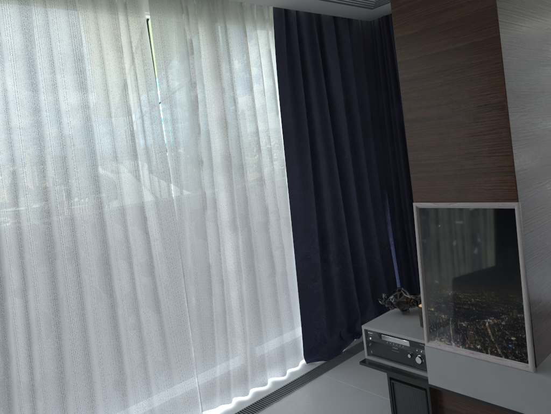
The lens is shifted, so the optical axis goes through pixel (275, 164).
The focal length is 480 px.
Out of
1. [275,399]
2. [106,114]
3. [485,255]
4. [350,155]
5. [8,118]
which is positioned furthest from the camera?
[350,155]

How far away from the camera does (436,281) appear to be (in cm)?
227

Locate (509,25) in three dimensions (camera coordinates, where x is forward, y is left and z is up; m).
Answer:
(2.03, -1.00, 0.59)

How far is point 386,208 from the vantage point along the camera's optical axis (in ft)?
13.7

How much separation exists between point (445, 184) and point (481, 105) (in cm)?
39

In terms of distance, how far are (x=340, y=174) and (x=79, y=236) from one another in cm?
207

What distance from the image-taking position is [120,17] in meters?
2.67

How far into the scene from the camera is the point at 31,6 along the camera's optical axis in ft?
7.66

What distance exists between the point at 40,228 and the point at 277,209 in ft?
5.06

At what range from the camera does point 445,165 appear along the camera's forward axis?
220 cm

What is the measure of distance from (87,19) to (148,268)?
4.58ft

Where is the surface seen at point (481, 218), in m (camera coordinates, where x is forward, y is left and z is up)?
(2.09, -0.91, -0.24)

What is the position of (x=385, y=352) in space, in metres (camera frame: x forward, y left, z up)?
(2.59, -0.60, -1.02)

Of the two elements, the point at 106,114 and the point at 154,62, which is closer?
the point at 106,114

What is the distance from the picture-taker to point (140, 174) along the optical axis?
2.64 meters

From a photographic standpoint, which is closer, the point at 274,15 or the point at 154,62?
the point at 154,62

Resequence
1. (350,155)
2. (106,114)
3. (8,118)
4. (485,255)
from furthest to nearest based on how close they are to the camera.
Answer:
1. (350,155)
2. (106,114)
3. (8,118)
4. (485,255)

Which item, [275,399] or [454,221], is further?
[275,399]

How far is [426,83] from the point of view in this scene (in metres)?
2.23

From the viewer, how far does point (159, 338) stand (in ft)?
8.75

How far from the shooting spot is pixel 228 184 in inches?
120

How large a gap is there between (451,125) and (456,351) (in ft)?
3.42

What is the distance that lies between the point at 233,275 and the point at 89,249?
937mm
